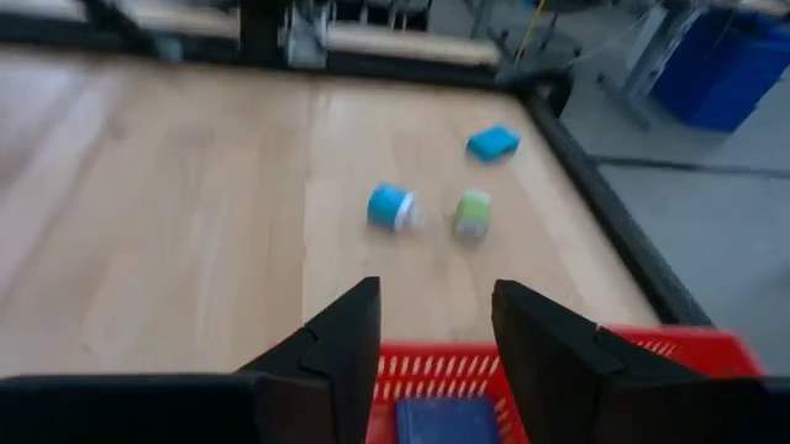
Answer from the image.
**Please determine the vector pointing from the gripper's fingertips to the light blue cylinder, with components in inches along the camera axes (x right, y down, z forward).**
(-0.6, -1.3, 9.2)

